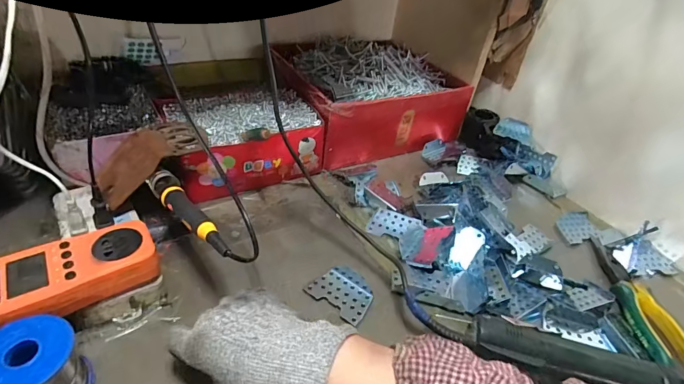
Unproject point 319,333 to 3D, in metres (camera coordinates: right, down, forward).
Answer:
(-0.015, 0.098, 0.265)

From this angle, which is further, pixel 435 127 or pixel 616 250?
pixel 435 127

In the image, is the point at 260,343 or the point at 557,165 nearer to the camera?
the point at 260,343

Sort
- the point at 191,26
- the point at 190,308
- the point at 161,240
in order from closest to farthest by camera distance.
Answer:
1. the point at 190,308
2. the point at 161,240
3. the point at 191,26

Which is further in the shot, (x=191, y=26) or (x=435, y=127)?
(x=435, y=127)

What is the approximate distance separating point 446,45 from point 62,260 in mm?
666

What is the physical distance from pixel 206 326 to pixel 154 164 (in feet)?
0.734

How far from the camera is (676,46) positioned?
48.2 centimetres

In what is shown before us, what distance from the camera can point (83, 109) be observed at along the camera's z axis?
51.6cm

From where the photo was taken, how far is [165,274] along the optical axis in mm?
417

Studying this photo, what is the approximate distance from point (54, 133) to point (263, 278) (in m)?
0.315

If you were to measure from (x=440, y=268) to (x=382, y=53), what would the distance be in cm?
43.2

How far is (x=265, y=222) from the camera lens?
0.494 metres

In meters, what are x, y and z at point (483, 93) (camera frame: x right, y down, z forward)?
(0.267, -0.187, 0.721)

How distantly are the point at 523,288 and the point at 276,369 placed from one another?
1.076 feet

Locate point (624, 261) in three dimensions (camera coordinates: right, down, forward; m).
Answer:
(0.377, 0.093, 0.511)

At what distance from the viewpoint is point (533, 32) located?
61.8 cm

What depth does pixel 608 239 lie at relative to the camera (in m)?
0.542

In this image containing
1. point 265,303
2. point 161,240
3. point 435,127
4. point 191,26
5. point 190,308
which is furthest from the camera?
point 435,127

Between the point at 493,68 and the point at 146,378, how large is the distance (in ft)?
2.262

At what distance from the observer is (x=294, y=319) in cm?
28.7

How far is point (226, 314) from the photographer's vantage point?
295 mm

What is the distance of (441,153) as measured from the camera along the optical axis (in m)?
0.672
